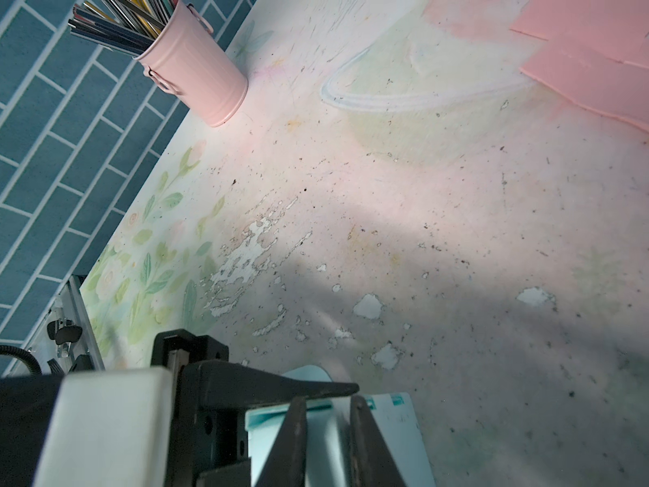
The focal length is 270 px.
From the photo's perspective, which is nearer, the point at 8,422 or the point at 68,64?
the point at 8,422

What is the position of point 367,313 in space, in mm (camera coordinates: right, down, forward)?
(33, 49, 204)

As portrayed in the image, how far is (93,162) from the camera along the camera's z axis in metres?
0.48

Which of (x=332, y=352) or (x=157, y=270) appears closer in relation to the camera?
(x=332, y=352)

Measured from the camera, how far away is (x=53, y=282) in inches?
19.76

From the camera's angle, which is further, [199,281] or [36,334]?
[36,334]

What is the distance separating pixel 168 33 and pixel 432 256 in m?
0.38

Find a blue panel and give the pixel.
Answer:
(392,430)

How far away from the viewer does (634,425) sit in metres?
0.12

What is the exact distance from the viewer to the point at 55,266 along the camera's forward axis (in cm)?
49.5

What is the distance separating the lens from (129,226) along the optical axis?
467 millimetres

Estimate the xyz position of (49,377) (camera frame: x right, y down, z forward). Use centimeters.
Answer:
(-6.4, 2.9, 6.3)

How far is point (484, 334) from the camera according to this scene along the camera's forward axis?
16.3 centimetres

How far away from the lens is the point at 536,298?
0.516ft

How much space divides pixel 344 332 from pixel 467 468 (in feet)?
0.33

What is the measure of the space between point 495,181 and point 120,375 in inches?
8.78

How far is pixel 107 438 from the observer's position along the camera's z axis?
6.1 centimetres

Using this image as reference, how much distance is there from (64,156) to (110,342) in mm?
304
